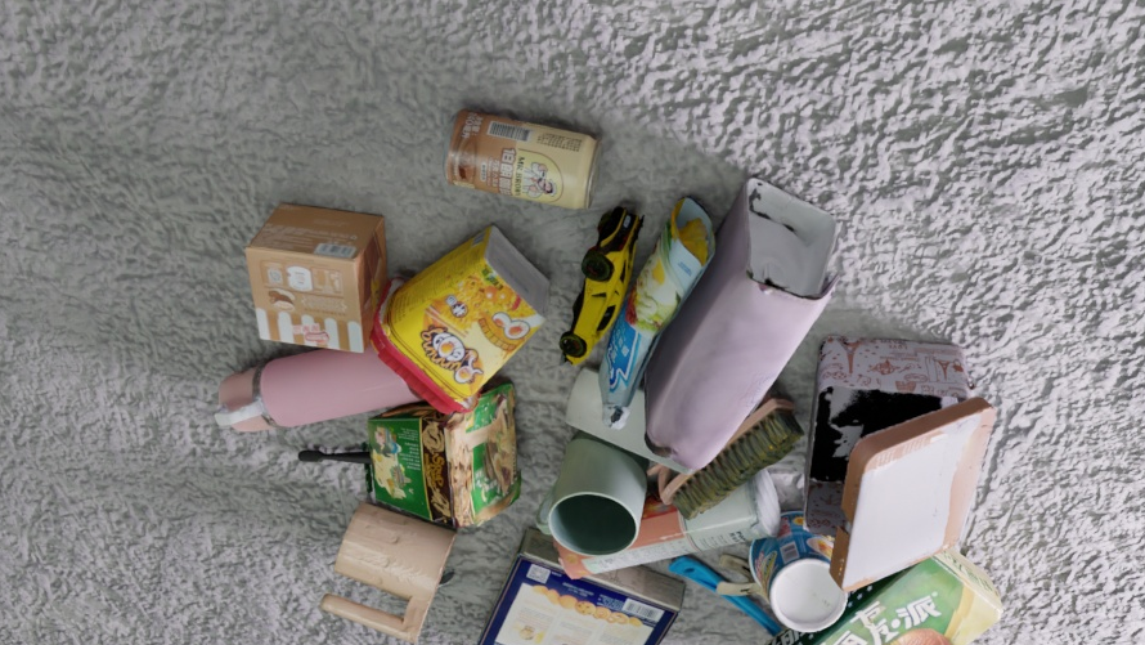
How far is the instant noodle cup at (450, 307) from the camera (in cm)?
99.7
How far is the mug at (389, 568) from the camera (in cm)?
120.8
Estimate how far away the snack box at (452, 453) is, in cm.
109.1
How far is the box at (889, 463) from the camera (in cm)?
100.9
